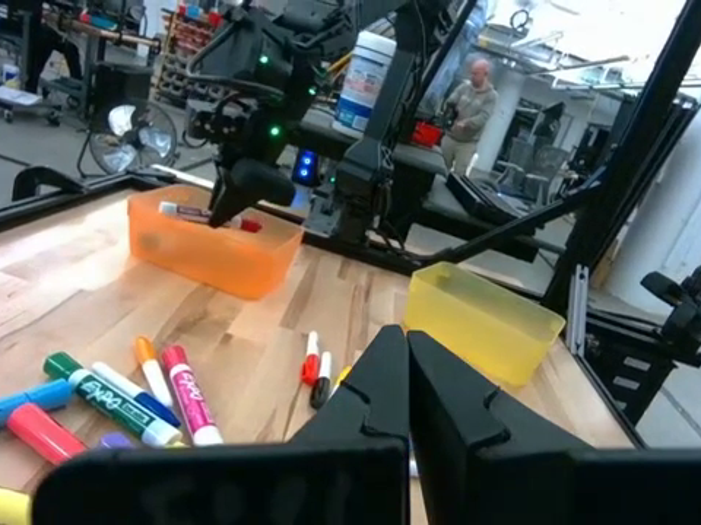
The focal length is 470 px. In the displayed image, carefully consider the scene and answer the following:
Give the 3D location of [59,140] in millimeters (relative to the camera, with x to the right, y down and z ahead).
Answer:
(-1988, -833, 3286)

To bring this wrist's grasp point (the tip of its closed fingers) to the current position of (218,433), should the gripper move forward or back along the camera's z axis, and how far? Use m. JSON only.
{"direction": "forward", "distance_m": 0.209}

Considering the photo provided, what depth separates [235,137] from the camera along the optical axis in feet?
1.608

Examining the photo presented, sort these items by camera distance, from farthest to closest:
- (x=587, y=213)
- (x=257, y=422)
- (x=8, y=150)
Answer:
1. (x=8, y=150)
2. (x=587, y=213)
3. (x=257, y=422)

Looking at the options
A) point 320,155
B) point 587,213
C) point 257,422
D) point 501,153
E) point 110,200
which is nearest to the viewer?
point 257,422

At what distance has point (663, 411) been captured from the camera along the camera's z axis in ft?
6.265

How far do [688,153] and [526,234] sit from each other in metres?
3.415

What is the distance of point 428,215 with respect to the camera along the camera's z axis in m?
1.061

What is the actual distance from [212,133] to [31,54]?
159.86 inches

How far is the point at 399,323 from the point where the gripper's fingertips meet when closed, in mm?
462

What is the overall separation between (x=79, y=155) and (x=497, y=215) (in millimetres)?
3021

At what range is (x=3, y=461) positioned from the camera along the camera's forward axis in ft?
0.893

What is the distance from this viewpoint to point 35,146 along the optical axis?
10.020ft

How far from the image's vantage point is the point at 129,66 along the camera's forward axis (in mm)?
3531

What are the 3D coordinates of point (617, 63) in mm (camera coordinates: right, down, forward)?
(2330, -1743, 4032)

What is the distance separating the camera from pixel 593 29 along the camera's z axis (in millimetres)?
4043

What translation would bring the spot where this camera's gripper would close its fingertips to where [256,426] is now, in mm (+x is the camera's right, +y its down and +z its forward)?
(-84, 102, 242)

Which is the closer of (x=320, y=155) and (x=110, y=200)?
(x=110, y=200)

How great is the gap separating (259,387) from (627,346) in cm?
65.4

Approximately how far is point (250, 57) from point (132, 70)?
11.922 feet

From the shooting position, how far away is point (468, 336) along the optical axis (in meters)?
0.534

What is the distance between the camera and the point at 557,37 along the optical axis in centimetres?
415.1

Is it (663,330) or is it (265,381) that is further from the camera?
(663,330)

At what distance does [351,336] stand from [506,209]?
0.666m

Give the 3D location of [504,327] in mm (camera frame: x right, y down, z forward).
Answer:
(168, 71, 508)

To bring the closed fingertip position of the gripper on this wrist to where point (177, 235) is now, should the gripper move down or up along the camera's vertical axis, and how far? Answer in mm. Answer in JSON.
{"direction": "up", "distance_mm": 49}

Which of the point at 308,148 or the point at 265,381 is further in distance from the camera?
the point at 308,148
